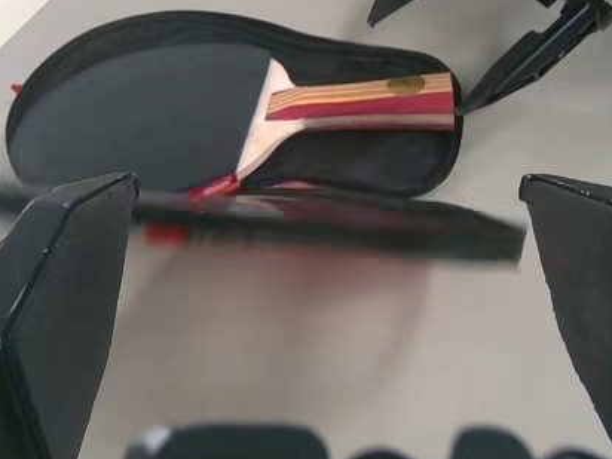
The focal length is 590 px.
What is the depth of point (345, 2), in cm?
39.7
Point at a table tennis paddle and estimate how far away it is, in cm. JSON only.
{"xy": [180, 116], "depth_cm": 34.7}
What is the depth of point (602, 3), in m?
0.27
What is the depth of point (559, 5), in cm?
33.7
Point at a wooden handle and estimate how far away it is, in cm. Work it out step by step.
Pixel: (418, 101)
Endpoints: (269, 101), (453, 101)
Size in pixels = 453 - 269 = 184 px
Physical size ≈ 10.1 cm
Distance = focal length * physical size / size in pixels = 590 * 10.1 / 184 = 32.4 cm
